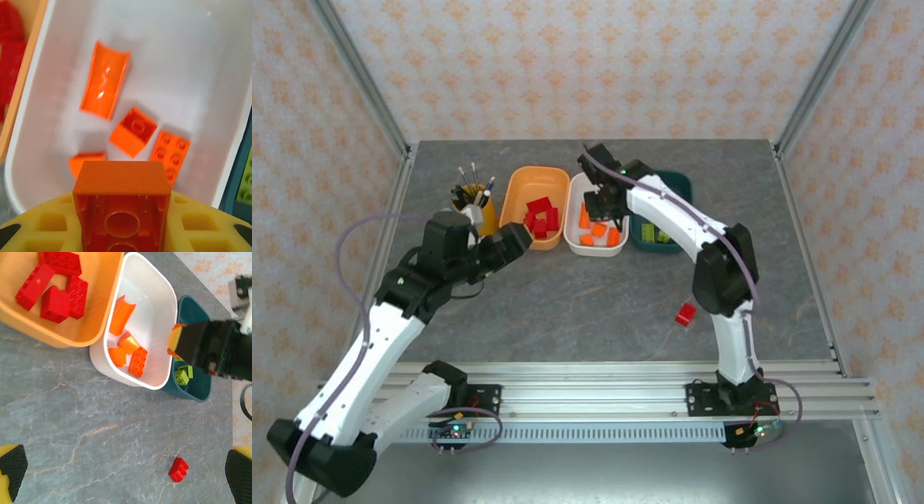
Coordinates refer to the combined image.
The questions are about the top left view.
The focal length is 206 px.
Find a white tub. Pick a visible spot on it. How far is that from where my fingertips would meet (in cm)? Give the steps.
Where the fingertips would meet: pixel (126, 201), depth ≈ 9.3 cm
White tub: pixel (191, 47), depth ≈ 20.8 cm
Forward = object depth - fingertip depth = 20.8 - 9.3 = 11.5 cm
Right of the fingertips ≈ 6.7 cm
Down from the fingertips ≈ -11.3 cm
Distance = √(forward² + right² + down²) = √(11.5² + 6.7² + (-11.3)²) = 17.5 cm
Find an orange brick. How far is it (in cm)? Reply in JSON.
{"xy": [123, 202], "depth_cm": 7.0}
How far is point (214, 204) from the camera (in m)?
0.148
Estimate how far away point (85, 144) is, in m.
0.217
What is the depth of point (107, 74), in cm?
18.7
